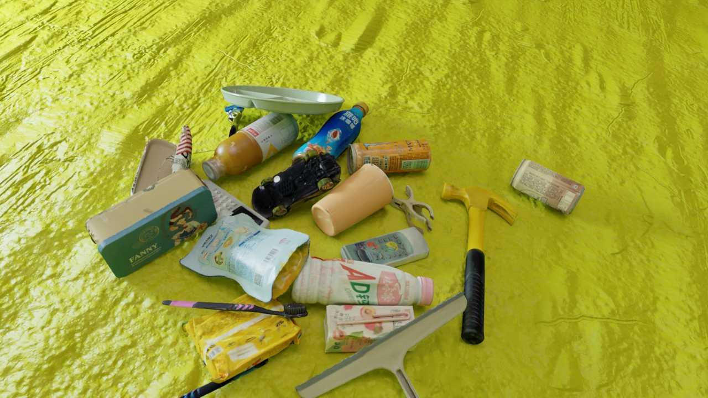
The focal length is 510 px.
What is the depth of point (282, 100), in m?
0.940
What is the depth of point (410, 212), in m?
0.840
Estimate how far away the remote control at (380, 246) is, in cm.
79.3
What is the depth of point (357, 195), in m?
0.786
